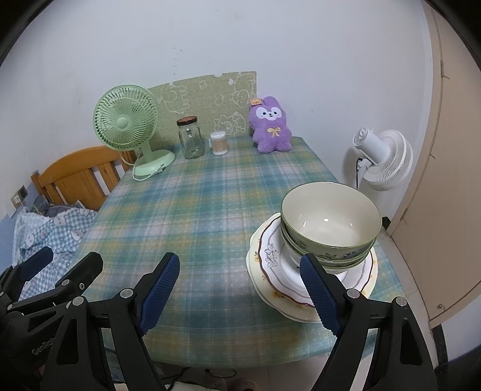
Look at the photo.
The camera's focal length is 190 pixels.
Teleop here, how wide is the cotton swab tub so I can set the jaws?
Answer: About 0.06 meters across.
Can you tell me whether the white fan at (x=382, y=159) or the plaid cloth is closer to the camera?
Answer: The plaid cloth is in front.
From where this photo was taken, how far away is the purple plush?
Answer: Roughly 0.57 meters.
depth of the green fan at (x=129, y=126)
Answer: It's 0.43 meters away.
